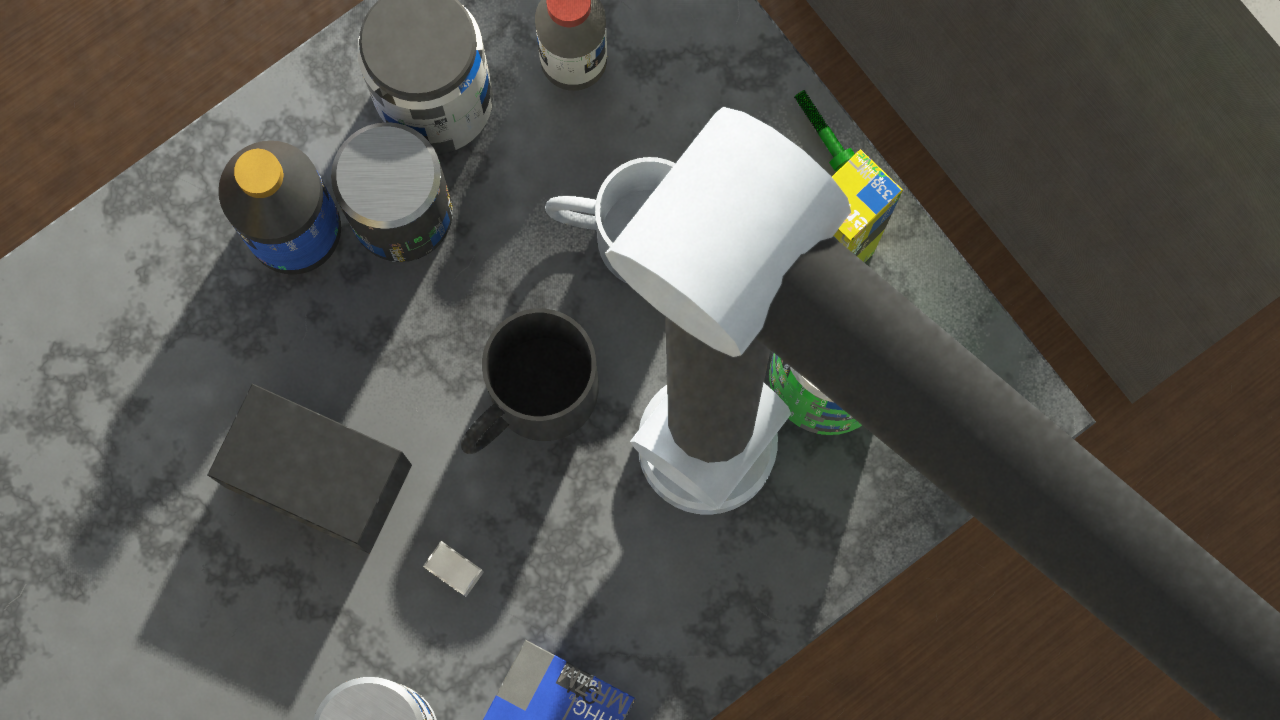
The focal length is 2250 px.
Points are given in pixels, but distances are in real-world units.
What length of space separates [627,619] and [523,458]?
135 millimetres

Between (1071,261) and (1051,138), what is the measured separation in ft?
0.674

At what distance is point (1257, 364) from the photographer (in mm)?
2257

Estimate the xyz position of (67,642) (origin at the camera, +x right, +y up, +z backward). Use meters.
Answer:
(-0.399, -0.197, -1.566)

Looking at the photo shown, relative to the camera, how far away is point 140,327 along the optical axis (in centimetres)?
160.6

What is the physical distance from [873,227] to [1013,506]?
497 millimetres

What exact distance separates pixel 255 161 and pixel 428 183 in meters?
0.119

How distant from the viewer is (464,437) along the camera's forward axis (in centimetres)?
152.0

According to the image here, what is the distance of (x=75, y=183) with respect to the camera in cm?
228.8

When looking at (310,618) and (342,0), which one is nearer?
(310,618)

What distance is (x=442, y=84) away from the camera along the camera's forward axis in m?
1.495

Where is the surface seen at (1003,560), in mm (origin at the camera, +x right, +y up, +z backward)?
(359, -198, -2221)

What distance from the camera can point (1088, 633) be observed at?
2.209 meters

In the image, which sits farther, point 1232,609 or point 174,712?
point 174,712

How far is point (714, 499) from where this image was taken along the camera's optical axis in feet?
4.838

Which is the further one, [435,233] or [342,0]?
[342,0]

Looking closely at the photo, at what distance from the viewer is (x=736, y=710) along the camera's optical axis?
2195 mm
